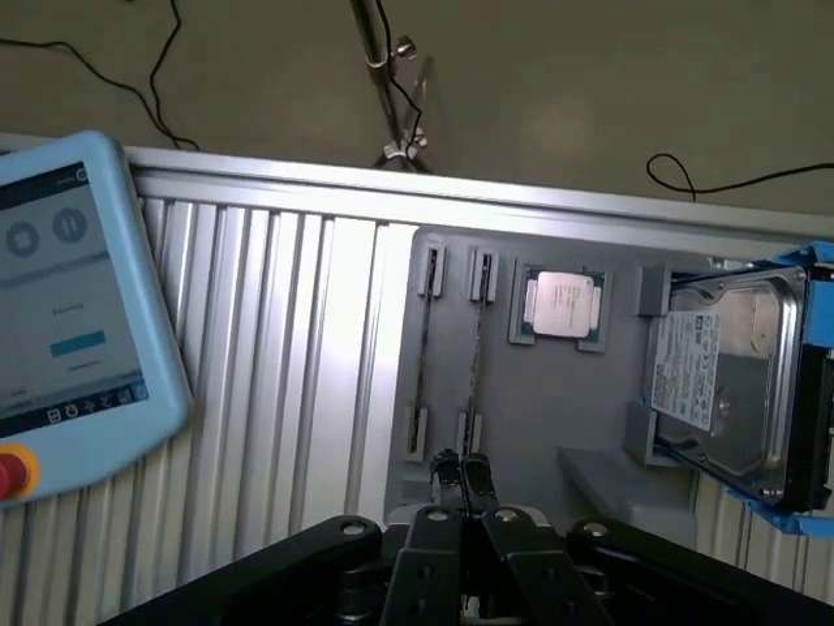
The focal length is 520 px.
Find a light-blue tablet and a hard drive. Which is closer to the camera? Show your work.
Light-blue tablet: pixel (94, 385), depth ≈ 34.0 cm
Hard drive: pixel (739, 391), depth ≈ 23.3 cm
Compare the depths: 23.3 < 34.0
Closer to the camera: hard drive
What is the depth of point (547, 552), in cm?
9.0
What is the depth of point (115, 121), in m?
1.241
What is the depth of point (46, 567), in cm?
37.6
